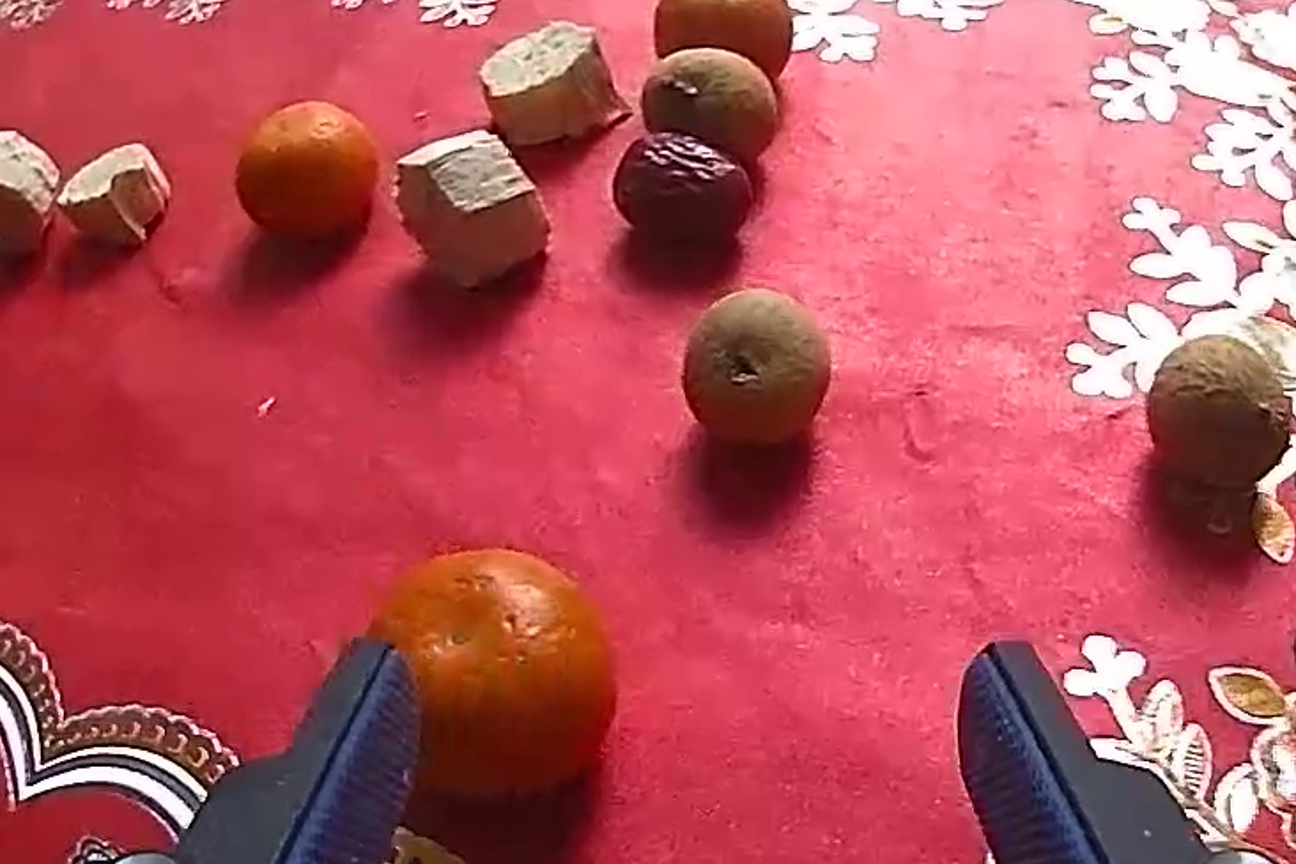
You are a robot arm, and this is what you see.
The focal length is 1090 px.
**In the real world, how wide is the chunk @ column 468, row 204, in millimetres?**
about 25 mm

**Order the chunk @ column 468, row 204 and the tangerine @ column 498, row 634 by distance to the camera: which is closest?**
the tangerine

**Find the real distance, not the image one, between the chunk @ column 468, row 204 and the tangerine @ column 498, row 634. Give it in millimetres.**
about 96 mm

